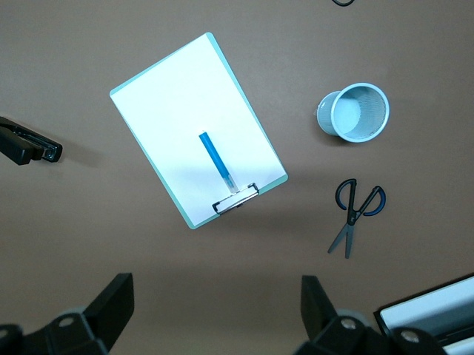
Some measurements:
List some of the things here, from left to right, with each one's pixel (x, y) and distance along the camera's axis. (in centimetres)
1. black stapler: [19, 143]; 48.0 cm
2. light blue clipboard: [194, 90]; 53.2 cm
3. blue marker: [204, 137]; 53.5 cm
4. light blue mesh cup: [358, 112]; 51.6 cm

